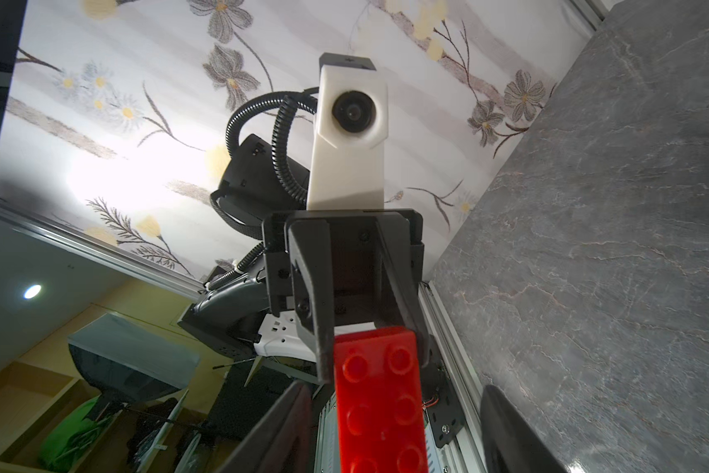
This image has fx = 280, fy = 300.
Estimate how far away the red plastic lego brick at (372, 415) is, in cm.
10.0
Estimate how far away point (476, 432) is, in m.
0.42
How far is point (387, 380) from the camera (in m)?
0.10
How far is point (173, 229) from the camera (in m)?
0.70
